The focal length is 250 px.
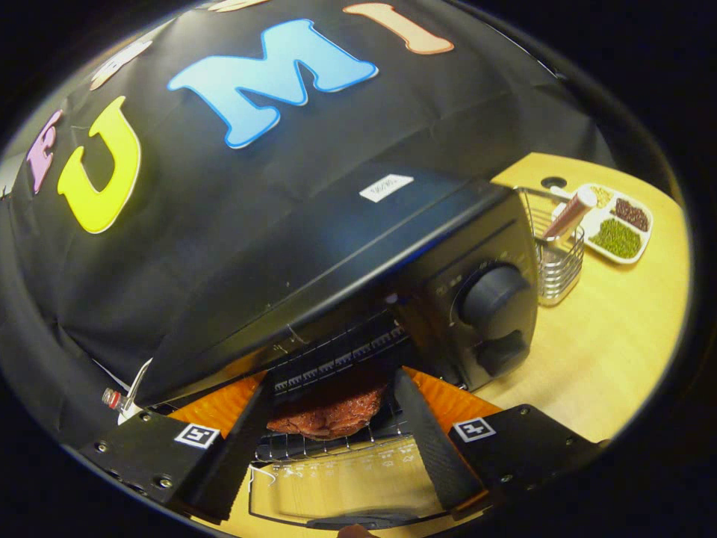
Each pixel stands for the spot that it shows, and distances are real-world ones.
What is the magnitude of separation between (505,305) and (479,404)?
0.186 ft

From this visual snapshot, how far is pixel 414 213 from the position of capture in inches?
3.57

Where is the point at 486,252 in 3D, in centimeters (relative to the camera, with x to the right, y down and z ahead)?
(4.8, -0.7, 8.0)

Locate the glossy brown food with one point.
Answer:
(331, 410)

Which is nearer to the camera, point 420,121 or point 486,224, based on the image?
point 486,224

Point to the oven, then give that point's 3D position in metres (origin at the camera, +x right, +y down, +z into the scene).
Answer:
(372, 246), at (0.005, -0.009, 0.087)

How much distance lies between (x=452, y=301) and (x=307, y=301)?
2.21 inches

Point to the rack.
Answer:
(334, 444)

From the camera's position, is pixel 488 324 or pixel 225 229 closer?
pixel 488 324

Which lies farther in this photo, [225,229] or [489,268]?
[225,229]

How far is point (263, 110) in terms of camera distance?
30.6cm

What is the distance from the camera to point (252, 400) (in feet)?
0.32

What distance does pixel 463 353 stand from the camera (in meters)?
0.12

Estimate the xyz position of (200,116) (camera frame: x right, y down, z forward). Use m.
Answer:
(-0.257, -0.304, 0.261)

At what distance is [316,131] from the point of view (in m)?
0.34

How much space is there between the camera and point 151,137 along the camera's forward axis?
24.0 cm

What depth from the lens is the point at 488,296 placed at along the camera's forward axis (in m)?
0.08

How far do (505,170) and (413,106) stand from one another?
259 mm

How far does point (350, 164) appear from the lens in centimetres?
38.5

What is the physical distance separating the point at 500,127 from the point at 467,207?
1.810 ft
